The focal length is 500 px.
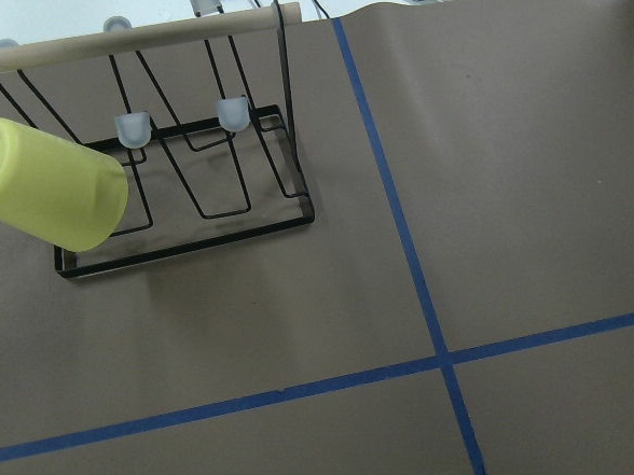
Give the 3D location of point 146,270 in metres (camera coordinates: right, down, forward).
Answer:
(-0.150, 0.029, 0.441)

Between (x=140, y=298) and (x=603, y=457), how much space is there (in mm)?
390

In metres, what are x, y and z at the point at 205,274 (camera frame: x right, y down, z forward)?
(-0.098, 0.032, 0.439)

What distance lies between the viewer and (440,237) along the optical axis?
1.491 feet

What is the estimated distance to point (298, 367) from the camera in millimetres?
405

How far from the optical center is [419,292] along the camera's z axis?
0.432 m

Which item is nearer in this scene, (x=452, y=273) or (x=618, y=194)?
(x=452, y=273)

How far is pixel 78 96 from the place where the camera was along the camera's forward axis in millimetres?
527

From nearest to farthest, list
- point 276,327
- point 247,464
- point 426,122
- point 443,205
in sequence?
point 247,464 < point 276,327 < point 443,205 < point 426,122

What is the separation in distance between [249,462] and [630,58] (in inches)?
22.29

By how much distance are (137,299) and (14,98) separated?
0.896ft

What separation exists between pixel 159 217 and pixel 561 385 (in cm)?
37.3

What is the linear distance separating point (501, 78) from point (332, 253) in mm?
275

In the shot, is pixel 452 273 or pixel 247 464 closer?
pixel 247 464

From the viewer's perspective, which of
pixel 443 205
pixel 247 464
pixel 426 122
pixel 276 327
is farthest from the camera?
pixel 426 122

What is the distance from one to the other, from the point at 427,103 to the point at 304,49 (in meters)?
0.150

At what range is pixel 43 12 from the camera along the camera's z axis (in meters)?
0.731

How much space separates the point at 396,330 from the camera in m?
0.418

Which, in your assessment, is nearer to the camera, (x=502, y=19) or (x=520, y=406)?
(x=520, y=406)

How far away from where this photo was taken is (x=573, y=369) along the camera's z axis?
1.323 feet

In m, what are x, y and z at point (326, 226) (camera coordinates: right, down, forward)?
(0.008, -0.010, 0.459)

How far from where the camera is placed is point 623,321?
421 mm

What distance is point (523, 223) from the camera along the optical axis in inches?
18.14
